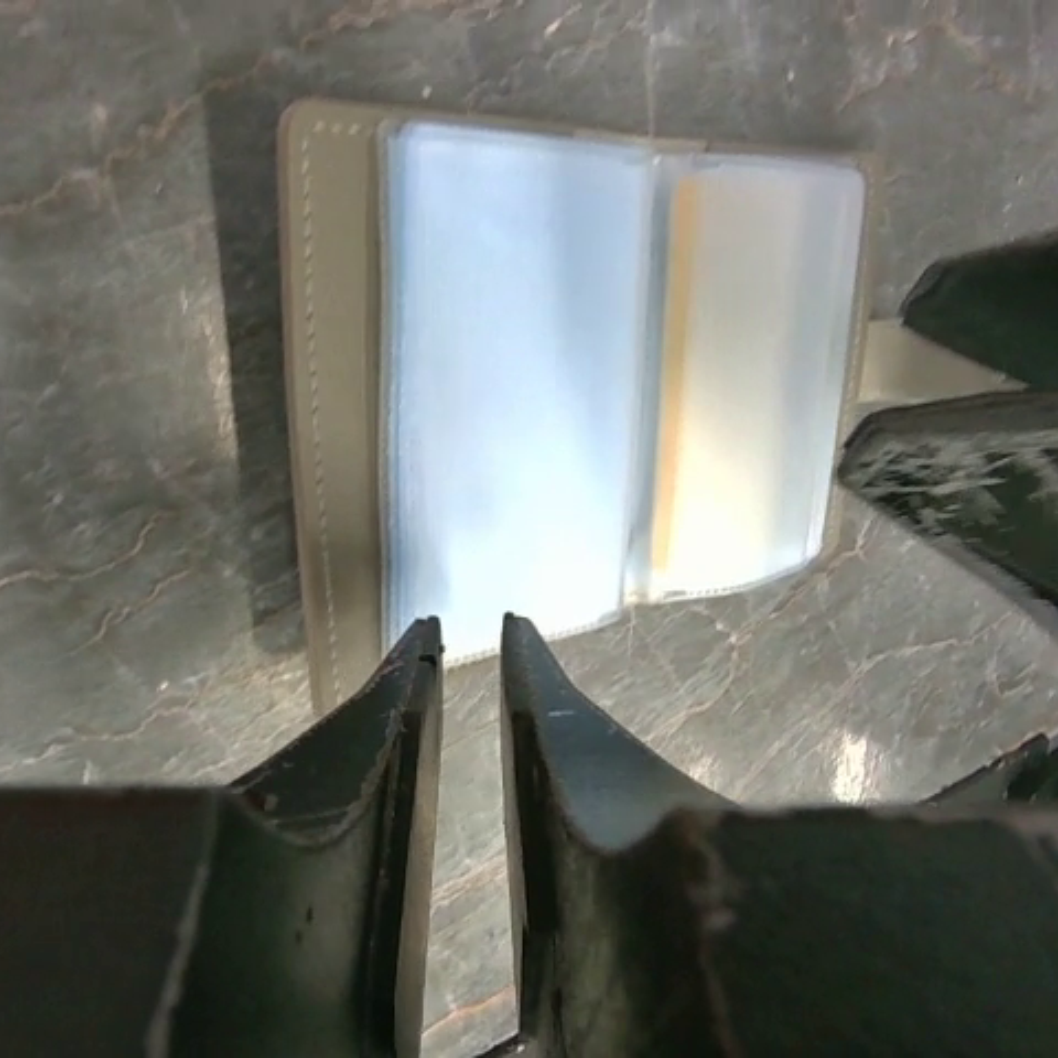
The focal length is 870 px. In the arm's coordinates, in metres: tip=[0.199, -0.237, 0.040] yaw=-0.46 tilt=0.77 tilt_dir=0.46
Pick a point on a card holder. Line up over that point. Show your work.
Card holder: at (571, 342)
Spot straight below the gripper: (401, 599)
Gap right in the image ≈ 0.036 m
Gap up in the image ≈ 0.049 m
Image right, in the arm's axes = (cos(yaw), sin(yaw)) = (cos(-0.46), sin(-0.46)) = (0.896, -0.444)
Image up, in the arm's axes = (-sin(yaw), cos(yaw)) = (0.444, 0.896)
Move = gap right × image right + gap up × image up = 0.036 × (0.896, -0.444) + 0.049 × (0.444, 0.896) = (0.054, 0.028) m
Goal = tip + move = (0.199, -0.237) + (0.054, 0.028) = (0.253, -0.209) m
Distance to move = √(0.054² + 0.028²) = 0.061 m
Lined up to begin with (within 0.02 m)? 0.061 ≥ 0.02, so no
